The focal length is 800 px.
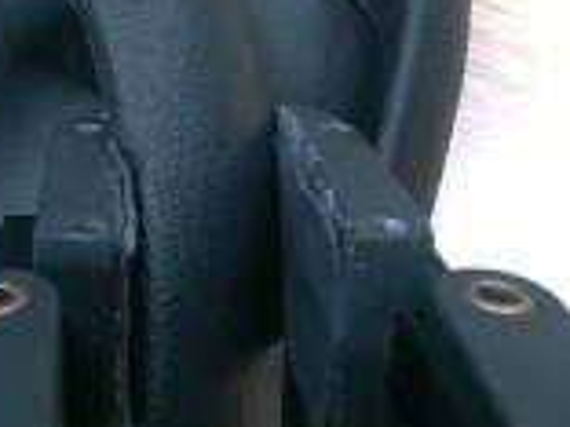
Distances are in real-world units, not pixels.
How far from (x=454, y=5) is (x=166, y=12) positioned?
57 millimetres

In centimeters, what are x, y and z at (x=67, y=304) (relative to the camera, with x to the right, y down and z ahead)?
(-2.0, 0.8, 7.1)

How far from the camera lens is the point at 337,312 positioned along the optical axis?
7.6cm

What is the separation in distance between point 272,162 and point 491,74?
0.312 ft

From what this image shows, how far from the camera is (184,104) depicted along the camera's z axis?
0.274ft

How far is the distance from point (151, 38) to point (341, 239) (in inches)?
1.18

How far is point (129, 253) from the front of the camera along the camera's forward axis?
75 millimetres

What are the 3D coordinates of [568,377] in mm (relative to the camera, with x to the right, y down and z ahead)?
(20, 12, 65)

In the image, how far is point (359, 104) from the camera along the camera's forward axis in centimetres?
12.6

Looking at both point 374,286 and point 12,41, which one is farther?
point 12,41

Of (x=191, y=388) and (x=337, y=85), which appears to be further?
(x=337, y=85)

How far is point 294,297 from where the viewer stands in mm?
87

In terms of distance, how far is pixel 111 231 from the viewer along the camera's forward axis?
0.071 metres

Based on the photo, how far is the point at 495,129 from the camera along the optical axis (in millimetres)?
169

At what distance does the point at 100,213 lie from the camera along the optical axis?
7.3 centimetres

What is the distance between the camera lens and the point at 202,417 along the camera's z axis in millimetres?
82

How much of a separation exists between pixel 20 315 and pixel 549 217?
0.397ft

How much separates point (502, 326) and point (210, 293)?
28mm

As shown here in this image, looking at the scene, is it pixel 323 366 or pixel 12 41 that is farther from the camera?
pixel 12 41

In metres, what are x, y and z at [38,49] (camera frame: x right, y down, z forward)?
(-0.047, -0.031, 0.143)
